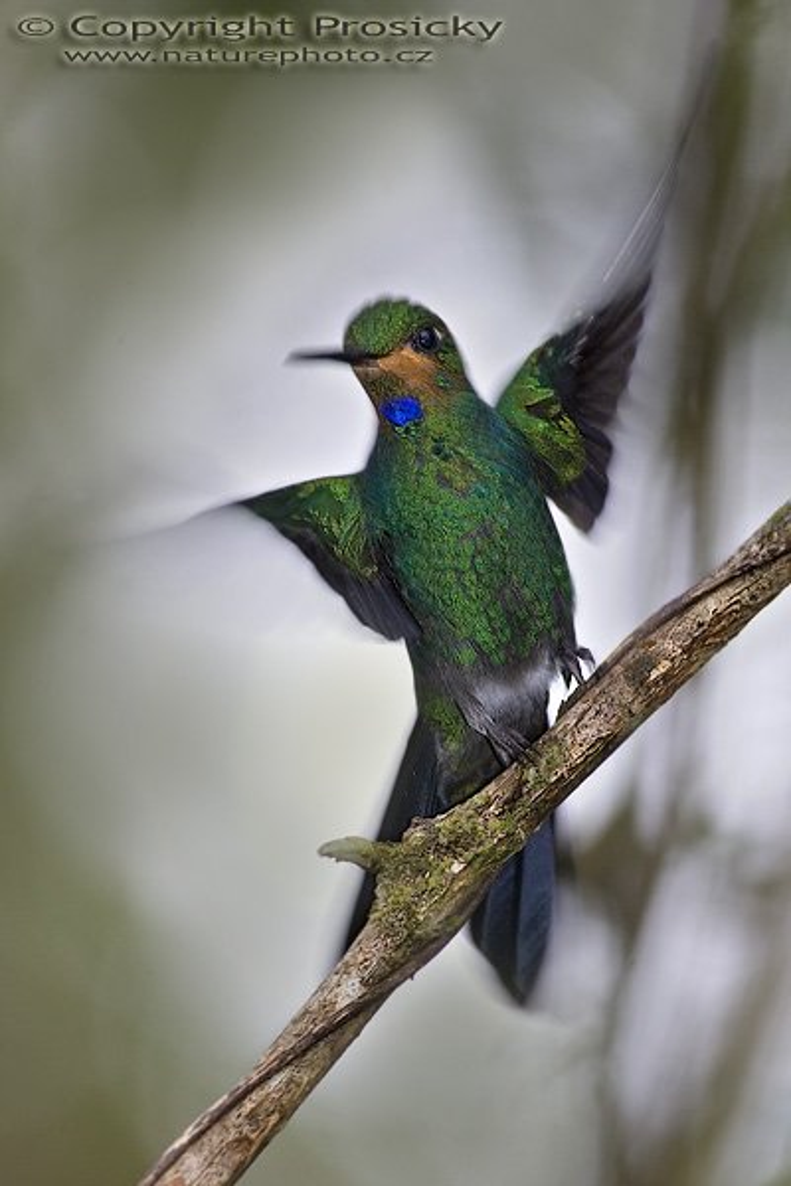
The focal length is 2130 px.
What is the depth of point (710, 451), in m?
0.40
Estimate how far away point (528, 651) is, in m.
0.32
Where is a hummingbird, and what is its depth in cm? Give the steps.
Position in the image: (473, 554)
Edges: (509, 993), (675, 157)
Span in the image = sqrt((675 - 509)^2 + (993 - 157)^2) = 852 px
Actual span ≈ 12.8 cm
Depth = focal length * actual span / span in the image = 2130 * 12.8 / 852 = 32.0 cm
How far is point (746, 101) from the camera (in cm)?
42.0
